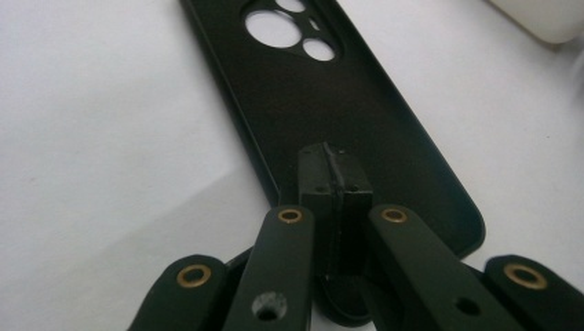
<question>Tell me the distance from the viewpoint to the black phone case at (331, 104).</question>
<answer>roughly 13.8 centimeters</answer>
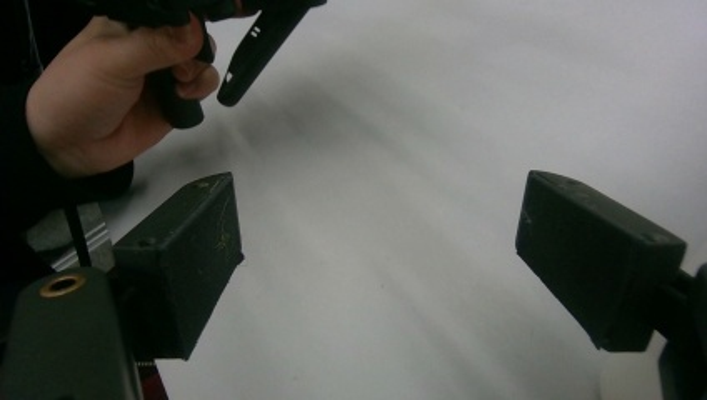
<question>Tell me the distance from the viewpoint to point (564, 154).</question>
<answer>roughly 21.2 centimeters</answer>
